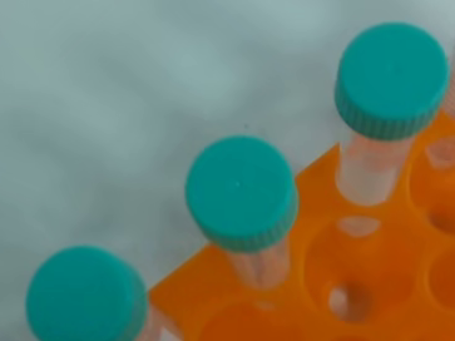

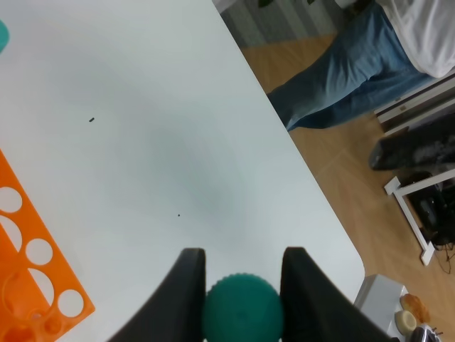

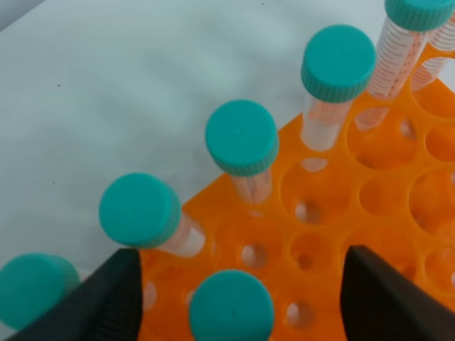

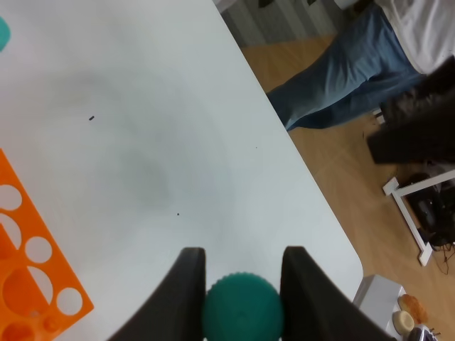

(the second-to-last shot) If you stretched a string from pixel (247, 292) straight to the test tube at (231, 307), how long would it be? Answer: Around 0.5 centimetres.
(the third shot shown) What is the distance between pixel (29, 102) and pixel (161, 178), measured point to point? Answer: ~9.6 centimetres
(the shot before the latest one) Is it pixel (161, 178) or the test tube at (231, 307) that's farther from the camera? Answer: It would be pixel (161, 178).
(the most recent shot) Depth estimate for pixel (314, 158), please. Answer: About 238.3 centimetres.
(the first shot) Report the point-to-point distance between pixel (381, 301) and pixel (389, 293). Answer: They're about 0.6 centimetres apart.
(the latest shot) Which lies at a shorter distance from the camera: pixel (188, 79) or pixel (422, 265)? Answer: That's pixel (188, 79).
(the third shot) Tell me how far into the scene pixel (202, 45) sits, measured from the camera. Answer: About 26.3 centimetres from the camera.
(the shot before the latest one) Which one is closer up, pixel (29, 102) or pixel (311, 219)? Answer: Pixel (311, 219), by the look of it.
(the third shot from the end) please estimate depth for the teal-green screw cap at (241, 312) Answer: 9.2 centimetres from the camera.
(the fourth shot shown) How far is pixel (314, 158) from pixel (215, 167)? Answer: The distance is about 198.5 centimetres.
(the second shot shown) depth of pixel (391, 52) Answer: Around 94.5 centimetres.
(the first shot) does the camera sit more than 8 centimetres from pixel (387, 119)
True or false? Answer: true
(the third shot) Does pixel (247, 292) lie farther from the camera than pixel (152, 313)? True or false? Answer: false
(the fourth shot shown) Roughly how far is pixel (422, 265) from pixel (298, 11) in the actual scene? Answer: My estimate is 187.0 centimetres.
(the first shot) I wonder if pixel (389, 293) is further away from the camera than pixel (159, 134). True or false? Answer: false
